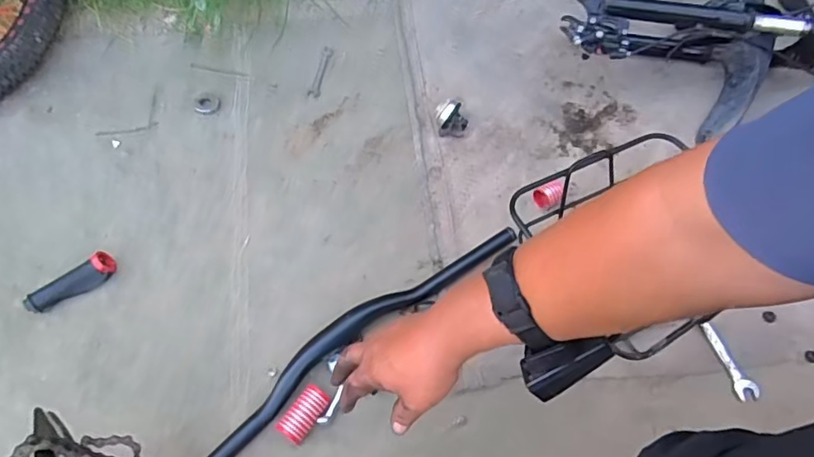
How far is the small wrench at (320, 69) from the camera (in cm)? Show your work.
Edge pixels: (330, 48), (311, 97)
True size across the view ≈ 9.0 cm
Size in the image = √((330 - 311)² + (97 - 48)²) = 53 px
Focal length ≈ 540 px
Depth = focal length × true size / size in the image = 540 × 9.0 / 53 = 91.7 cm
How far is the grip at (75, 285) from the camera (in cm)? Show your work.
Edge pixels: (30, 311), (114, 258)
True size across the view ≈ 12.9 cm
Size in the image = √((114 - 30)² + (311 - 258)²) = 99 px
Depth = focal length × true size / size in the image = 540 × 12.9 / 99 = 70.4 cm
